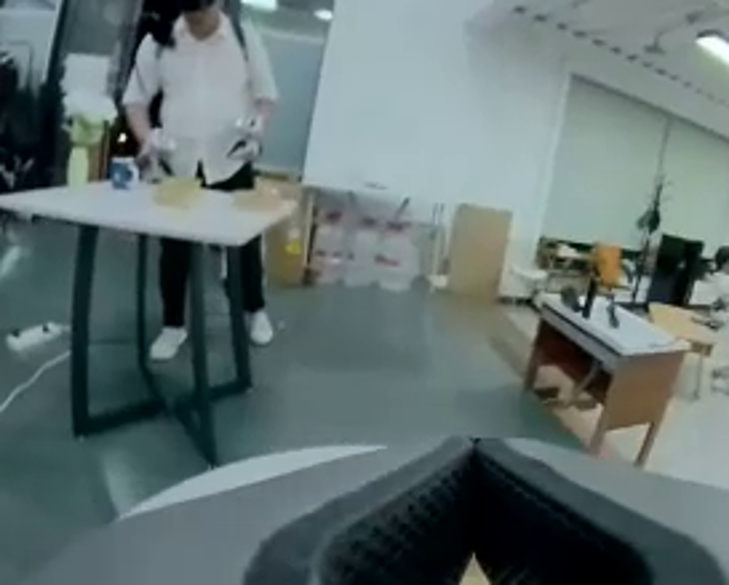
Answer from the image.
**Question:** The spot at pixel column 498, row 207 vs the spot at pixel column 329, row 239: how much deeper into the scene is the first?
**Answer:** 0.58 meters

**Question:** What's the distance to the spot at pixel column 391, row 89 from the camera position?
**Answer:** 3.17 meters

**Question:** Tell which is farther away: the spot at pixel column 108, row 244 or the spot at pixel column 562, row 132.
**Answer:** the spot at pixel column 562, row 132

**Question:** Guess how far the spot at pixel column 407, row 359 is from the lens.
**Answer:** 2.09 meters

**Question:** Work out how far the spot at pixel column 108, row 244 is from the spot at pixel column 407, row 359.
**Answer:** 2.55 meters

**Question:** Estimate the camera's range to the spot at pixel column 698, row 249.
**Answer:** 3.68 meters

